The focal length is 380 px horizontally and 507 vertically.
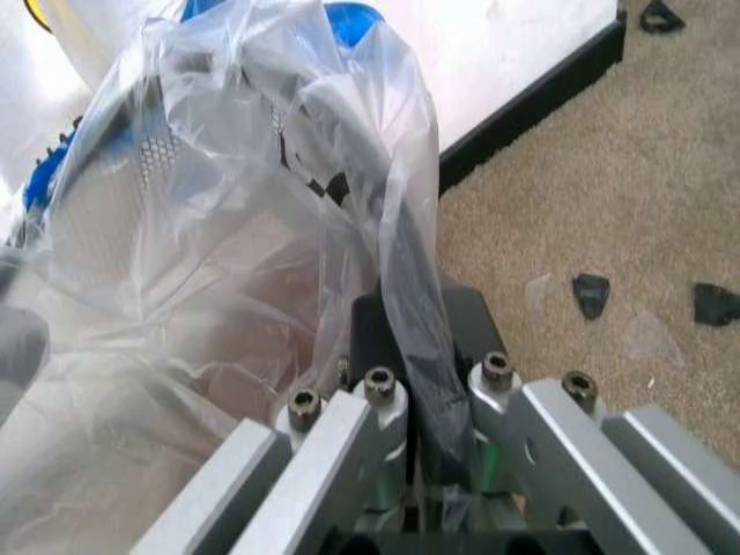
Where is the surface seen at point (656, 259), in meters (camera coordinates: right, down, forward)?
(0.313, -0.017, 0.401)

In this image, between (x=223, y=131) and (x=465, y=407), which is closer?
(x=465, y=407)

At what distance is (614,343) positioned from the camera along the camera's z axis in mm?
383

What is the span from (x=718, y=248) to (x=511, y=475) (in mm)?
438

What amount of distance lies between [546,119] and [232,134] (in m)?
0.53

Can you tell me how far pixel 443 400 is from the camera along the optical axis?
0.305ft

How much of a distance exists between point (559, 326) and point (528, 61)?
10.53 inches

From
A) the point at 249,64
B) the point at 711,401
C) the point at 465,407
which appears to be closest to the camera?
the point at 465,407

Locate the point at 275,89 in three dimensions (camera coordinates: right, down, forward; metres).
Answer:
(-0.029, -0.045, 0.117)

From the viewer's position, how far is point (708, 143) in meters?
0.43

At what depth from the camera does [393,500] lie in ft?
0.30

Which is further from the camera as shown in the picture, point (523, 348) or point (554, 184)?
point (554, 184)

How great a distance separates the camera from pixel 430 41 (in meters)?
0.43

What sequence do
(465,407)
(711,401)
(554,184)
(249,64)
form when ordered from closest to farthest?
(465,407) < (249,64) < (711,401) < (554,184)

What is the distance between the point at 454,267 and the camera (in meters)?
0.49

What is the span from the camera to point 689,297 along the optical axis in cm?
37.0

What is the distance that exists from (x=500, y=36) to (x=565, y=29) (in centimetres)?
10.4

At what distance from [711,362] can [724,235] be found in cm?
11.2

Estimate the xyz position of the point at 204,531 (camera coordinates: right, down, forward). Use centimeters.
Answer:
(-2.4, 2.8, 5.6)

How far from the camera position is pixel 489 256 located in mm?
480

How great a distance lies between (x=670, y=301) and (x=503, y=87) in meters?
0.27

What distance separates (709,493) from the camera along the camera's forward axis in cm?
5.9

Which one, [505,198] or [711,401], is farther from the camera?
[505,198]
